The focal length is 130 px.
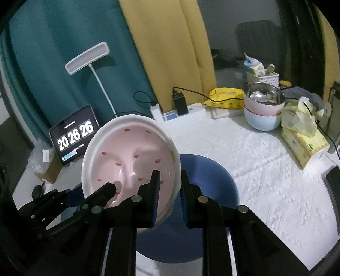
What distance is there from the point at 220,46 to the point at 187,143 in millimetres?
565

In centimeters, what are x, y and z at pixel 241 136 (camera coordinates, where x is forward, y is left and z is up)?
(31.8, -19.1, 0.4)

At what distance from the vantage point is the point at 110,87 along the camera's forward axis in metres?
0.415

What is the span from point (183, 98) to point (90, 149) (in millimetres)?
333

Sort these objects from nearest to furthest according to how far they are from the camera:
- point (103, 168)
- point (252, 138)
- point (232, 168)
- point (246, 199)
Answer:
1. point (103, 168)
2. point (246, 199)
3. point (232, 168)
4. point (252, 138)

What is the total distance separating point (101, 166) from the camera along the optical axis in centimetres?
14.9

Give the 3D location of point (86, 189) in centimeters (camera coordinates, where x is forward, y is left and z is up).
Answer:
(12.6, 9.9, -6.1)

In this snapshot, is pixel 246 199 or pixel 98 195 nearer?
pixel 98 195

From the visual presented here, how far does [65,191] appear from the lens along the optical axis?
11.6 centimetres

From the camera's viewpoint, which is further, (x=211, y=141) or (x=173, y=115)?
(x=173, y=115)

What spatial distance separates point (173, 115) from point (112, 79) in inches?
10.06

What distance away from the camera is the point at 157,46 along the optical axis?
1.081 feet

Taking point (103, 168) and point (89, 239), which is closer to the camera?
point (89, 239)

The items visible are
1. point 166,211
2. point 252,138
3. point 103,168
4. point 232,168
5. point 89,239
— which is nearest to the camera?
point 89,239

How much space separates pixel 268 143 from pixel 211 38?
57.1 centimetres

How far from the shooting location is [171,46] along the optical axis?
33.1cm

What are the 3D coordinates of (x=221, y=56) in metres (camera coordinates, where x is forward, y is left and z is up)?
(0.573, -0.278, 0.436)

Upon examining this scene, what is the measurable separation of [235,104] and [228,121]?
0.064 m

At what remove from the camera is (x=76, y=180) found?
36.5 centimetres

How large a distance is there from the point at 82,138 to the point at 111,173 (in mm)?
406

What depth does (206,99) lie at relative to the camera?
0.475 meters

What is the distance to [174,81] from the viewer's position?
0.419 meters

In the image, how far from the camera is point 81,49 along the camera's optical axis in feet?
1.016
